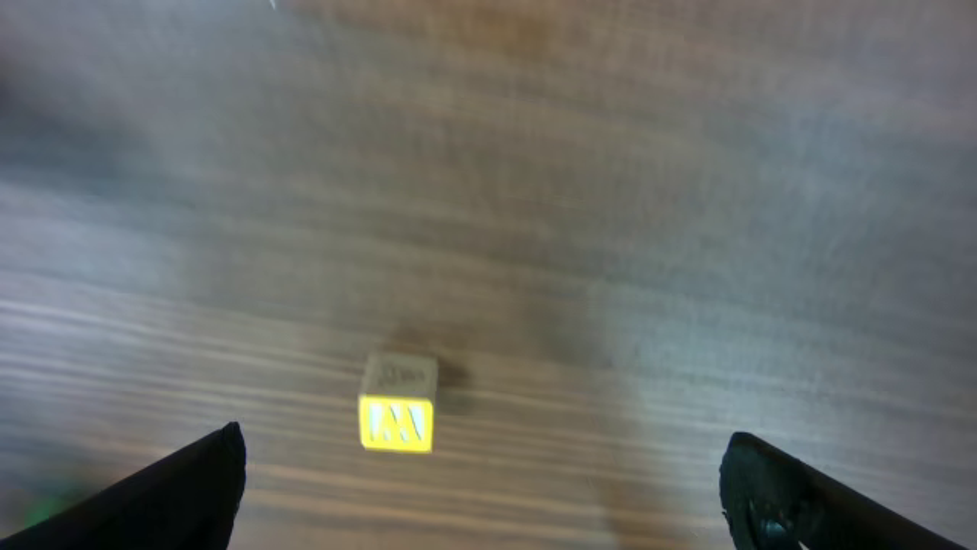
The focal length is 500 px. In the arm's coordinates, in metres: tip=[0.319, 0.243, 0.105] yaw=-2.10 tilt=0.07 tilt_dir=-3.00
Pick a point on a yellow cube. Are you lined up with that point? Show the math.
Yellow cube: pixel (399, 390)
Going straight down, the gripper lands at: (472, 228)
Gap right in the image ≈ -0.032 m
Gap up in the image ≈ -0.063 m
Image right, in the arm's axes = (cos(yaw), sin(yaw)) = (cos(-2.10), sin(-2.10)) = (-0.505, -0.863)
Image up, in the arm's axes = (-sin(yaw), cos(yaw)) = (0.863, -0.505)
Move = gap right × image right + gap up × image up = -0.032 × (-0.505, -0.863) + (-0.063) × (0.863, -0.505) = (-0.038, 0.059) m
Goal = tip + move = (0.319, 0.243) + (-0.038, 0.059) = (0.281, 0.302) m
Length of the move = √((-0.038)² + 0.059²) = 0.070 m
Lined up (within 0.02 m)? 0.070 ≥ 0.02, so no
